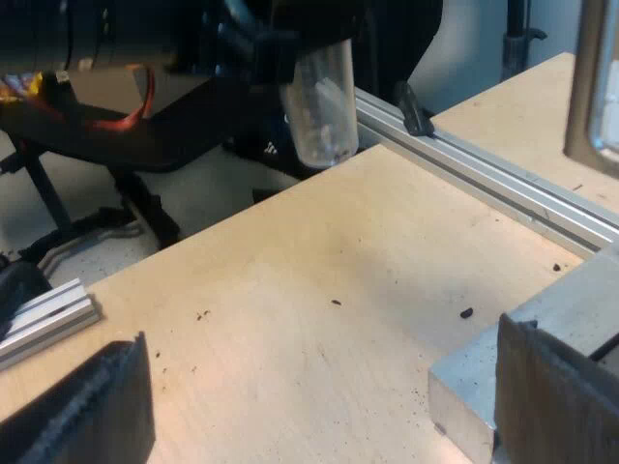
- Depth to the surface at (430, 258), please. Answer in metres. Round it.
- Approximately 0.48 metres
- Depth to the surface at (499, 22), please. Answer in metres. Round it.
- Approximately 1.51 metres
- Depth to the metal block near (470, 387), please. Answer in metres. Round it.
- Approximately 0.33 metres
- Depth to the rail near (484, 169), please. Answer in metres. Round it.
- Approximately 0.52 metres
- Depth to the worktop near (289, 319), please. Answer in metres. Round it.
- Approximately 0.45 metres
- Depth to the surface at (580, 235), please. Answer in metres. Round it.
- Approximately 0.45 metres
